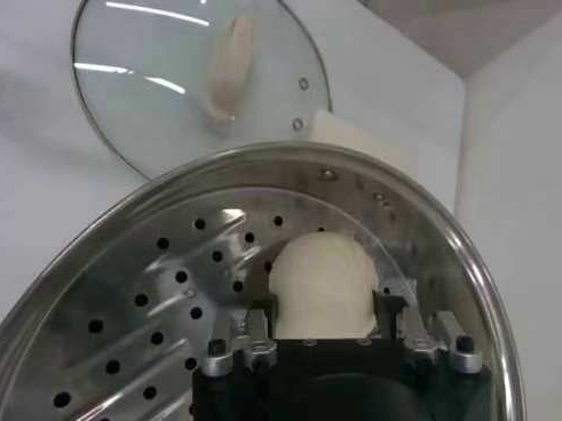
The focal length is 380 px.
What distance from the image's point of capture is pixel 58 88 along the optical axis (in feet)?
1.20

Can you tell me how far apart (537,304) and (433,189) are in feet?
0.69

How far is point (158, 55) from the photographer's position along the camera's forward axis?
0.41 m

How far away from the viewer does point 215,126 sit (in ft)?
1.39

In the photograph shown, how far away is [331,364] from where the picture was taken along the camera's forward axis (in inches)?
5.80

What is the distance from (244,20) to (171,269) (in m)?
0.28

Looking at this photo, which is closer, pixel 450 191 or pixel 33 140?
pixel 33 140

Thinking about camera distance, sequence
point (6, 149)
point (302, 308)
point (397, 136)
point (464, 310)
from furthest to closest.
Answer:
point (397, 136)
point (6, 149)
point (464, 310)
point (302, 308)

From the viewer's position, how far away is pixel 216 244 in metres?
0.24

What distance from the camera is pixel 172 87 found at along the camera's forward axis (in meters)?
0.41

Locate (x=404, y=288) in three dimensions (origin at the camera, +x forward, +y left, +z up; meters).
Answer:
(0.282, -0.095, -0.060)

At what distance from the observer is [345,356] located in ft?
0.49

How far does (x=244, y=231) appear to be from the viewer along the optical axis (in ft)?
0.82

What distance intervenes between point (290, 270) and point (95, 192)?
223 mm

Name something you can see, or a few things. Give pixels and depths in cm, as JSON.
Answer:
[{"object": "steamed baozi", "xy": [323, 283], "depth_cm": 22.6}]

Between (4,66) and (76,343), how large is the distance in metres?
0.29

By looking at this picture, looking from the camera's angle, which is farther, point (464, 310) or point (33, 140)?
point (33, 140)

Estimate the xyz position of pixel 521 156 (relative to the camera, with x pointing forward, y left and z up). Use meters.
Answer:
(0.502, -0.337, 0.076)
